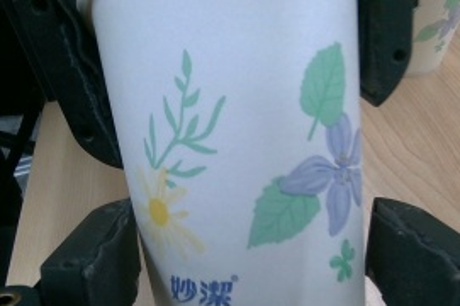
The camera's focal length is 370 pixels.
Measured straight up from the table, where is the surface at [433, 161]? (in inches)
0.0 inches
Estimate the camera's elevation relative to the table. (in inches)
6.9 inches
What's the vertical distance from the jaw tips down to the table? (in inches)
3.2 inches
